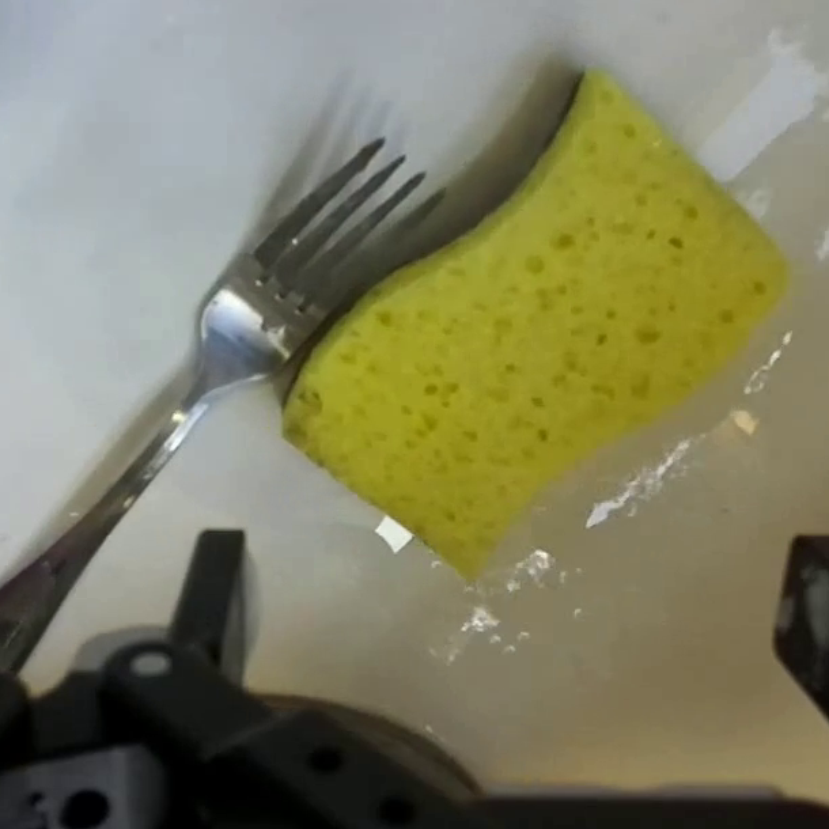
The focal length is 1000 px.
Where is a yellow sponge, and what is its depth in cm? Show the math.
Position in the image: (527, 341)
Endpoints: (373, 502), (704, 171)
Apparent size = sqrt((704 - 373)^2 + (502 - 171)^2) = 468 px
Physical size ≈ 11.4 cm
Distance = focal length * physical size / apparent size = 1000 * 11.4 / 468 = 24.4 cm
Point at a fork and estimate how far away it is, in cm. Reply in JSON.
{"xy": [280, 294], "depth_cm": 25.5}
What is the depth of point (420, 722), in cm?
31.8
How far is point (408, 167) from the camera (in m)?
0.25
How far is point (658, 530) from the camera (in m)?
0.30
